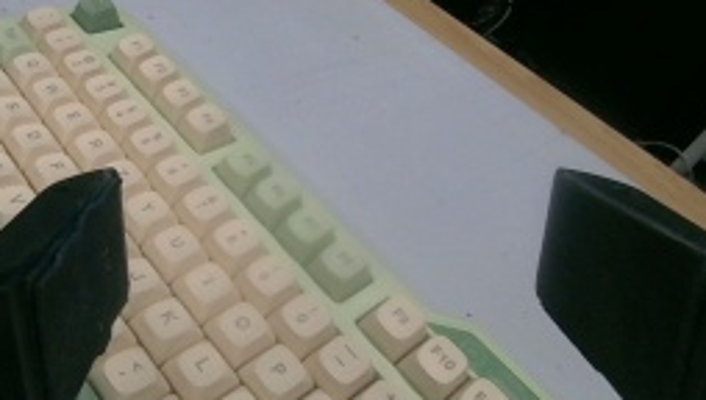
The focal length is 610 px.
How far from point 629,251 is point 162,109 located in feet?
0.689

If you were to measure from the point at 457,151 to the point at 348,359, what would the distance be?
0.670 feet

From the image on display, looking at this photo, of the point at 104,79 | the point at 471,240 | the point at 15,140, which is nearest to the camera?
the point at 15,140

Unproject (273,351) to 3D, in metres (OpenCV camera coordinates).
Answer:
(-0.025, 0.047, 0.188)

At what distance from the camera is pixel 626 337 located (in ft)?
0.281

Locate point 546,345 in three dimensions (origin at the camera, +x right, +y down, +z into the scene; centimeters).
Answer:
(8.4, 6.5, 28.0)

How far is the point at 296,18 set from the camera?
16.66 inches

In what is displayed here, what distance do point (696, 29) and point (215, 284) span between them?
1.670 meters

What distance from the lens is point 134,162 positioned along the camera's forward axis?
229 millimetres

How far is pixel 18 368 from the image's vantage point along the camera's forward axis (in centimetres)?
6.3

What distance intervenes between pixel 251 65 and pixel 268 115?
4.9cm

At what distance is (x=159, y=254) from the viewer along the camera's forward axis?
200 mm

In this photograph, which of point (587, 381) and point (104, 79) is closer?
point (104, 79)

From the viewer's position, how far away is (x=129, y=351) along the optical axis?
6.77 inches

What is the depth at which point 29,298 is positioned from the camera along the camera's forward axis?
62 mm

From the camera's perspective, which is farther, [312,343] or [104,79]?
[104,79]

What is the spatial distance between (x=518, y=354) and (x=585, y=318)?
18.6cm

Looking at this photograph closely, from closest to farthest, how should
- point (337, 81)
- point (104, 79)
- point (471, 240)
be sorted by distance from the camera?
point (104, 79) < point (471, 240) < point (337, 81)

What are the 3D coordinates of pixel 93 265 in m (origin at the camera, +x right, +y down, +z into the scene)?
(-0.037, 0.009, 0.081)

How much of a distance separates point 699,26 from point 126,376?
1712 mm

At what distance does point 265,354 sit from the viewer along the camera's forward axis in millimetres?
187

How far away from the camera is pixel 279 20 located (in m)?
0.413
